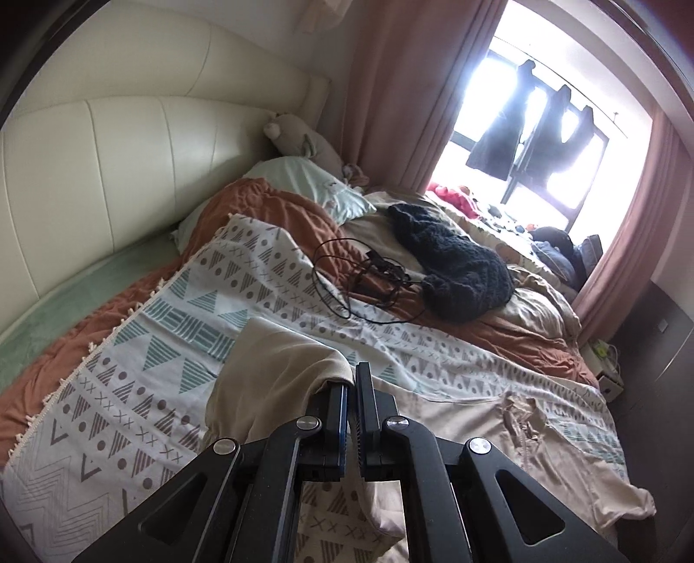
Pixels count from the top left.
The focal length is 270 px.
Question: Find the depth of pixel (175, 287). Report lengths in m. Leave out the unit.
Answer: 0.47

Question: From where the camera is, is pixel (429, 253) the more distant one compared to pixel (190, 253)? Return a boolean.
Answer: True

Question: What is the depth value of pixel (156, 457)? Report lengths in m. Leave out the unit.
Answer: 0.24

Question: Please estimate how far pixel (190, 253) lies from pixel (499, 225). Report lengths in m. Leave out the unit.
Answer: 1.89

